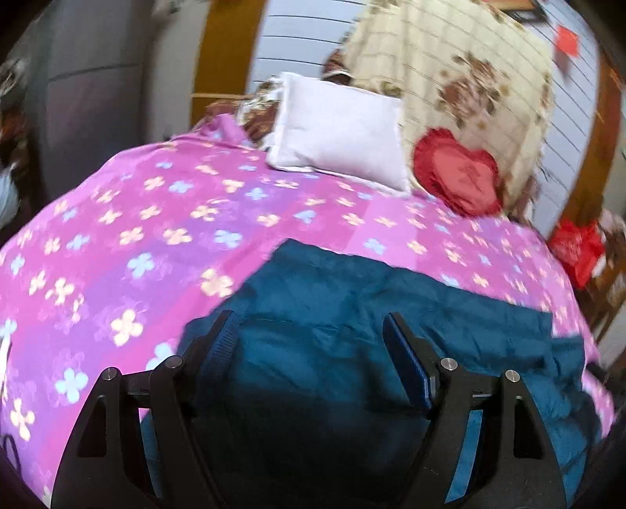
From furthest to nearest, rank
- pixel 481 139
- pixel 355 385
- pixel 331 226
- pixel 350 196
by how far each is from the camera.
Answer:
pixel 481 139
pixel 350 196
pixel 331 226
pixel 355 385

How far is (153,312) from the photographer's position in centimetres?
20.0

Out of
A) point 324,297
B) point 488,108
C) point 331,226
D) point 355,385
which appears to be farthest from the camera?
point 488,108

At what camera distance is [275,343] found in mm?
144

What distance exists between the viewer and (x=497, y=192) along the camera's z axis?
78.4 centimetres

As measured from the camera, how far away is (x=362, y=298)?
7.27 inches

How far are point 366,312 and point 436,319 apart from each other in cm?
6.4

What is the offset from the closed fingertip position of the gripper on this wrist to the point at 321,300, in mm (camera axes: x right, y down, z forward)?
(9, -2, 48)

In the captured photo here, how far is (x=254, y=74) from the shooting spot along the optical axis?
86.4 centimetres

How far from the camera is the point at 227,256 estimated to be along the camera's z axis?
28.6 cm

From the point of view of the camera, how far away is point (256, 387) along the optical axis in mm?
120

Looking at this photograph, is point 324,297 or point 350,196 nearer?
point 324,297

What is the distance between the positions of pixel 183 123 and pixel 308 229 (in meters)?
1.211

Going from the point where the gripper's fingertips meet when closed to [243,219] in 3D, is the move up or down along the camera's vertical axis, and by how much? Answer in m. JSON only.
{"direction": "up", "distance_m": 0.093}

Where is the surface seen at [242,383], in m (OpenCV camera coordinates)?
(-0.038, 0.072, 0.120)

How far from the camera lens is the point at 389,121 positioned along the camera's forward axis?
65.8cm

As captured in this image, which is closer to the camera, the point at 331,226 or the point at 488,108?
the point at 331,226

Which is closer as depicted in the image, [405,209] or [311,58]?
[405,209]

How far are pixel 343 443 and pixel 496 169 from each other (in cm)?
115.9

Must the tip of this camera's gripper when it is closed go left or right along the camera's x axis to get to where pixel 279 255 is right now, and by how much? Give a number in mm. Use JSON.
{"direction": "left", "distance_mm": 26}

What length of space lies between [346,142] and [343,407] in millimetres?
621

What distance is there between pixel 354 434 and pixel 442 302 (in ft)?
0.462

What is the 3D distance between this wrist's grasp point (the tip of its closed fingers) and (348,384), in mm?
49

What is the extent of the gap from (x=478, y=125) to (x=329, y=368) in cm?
106.7

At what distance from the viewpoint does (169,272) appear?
0.244m

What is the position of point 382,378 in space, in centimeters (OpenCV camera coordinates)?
(4.6, 7.8, 13.7)

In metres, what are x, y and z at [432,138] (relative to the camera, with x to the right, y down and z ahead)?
(0.478, -0.458, 0.768)
